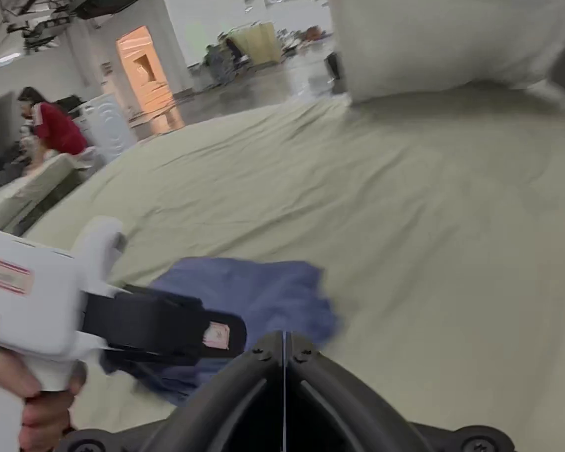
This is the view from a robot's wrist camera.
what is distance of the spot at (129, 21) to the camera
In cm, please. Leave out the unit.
558.3
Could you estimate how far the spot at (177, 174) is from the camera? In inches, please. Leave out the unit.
28.5
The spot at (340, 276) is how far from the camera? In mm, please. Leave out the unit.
310
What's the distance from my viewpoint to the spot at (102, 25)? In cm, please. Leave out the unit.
564.0
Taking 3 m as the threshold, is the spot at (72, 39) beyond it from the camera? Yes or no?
Yes
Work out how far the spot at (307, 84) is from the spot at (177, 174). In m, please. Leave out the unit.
3.796
